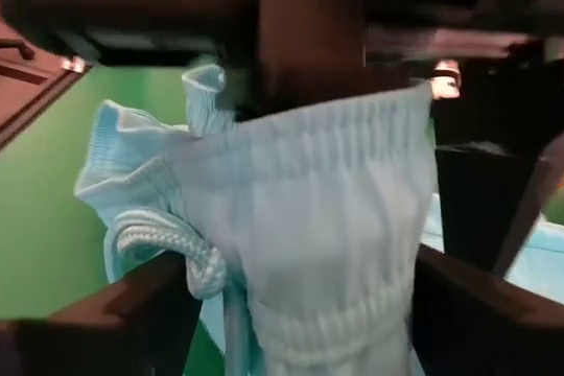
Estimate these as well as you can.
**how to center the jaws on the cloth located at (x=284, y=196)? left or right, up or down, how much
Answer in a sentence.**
Pointing the fingers straight at the cloth located at (x=284, y=196) calls for a shift of 6 millimetres to the left and 31 millimetres up.

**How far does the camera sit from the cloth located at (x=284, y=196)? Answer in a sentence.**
In this image, the depth of the cloth located at (x=284, y=196) is roughly 65 millimetres.

